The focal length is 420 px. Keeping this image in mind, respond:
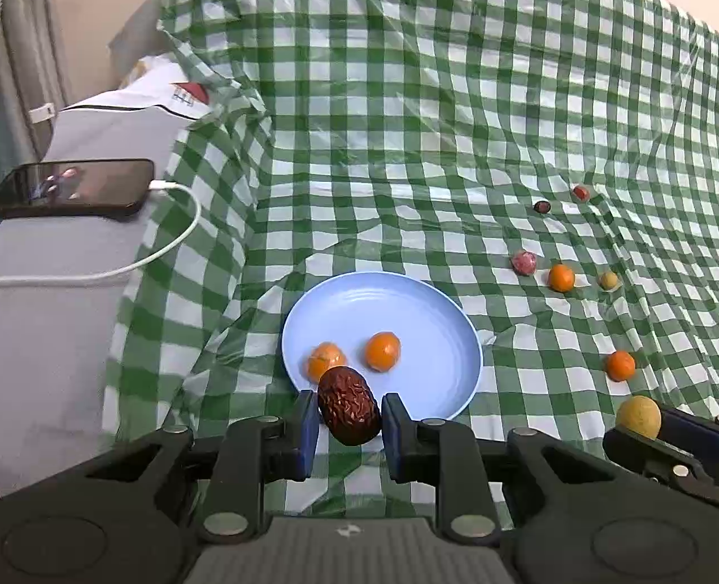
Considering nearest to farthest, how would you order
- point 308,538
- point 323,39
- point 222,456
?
1. point 308,538
2. point 222,456
3. point 323,39

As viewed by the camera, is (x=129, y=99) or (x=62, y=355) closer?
(x=62, y=355)

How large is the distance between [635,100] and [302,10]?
0.671 m

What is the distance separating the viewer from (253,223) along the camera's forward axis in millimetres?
532

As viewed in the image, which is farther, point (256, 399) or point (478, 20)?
point (478, 20)

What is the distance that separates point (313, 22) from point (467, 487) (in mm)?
696

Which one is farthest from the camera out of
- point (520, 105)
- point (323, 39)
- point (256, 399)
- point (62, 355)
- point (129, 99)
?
point (520, 105)

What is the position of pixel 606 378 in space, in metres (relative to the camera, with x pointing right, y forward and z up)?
(0.295, 0.431, -0.102)

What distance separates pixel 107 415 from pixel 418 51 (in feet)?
2.177

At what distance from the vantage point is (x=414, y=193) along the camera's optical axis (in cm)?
63.5

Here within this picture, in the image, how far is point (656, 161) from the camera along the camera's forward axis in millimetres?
699

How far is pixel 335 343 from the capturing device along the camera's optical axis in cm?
42.7

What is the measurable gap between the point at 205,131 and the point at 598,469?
1.647ft

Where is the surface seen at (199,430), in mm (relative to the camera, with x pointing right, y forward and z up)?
(-144, 346, -125)

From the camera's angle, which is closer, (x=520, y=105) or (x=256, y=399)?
(x=256, y=399)

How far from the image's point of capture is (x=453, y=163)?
682mm

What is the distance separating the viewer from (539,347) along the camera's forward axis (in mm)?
455

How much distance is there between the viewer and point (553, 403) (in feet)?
1.322

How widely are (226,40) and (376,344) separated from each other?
0.543 m

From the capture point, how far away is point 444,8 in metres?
0.580

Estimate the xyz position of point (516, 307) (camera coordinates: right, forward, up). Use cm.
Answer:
(19.6, 50.0, -1.9)

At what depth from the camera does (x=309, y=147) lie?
0.664 meters

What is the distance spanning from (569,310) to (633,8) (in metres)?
0.657
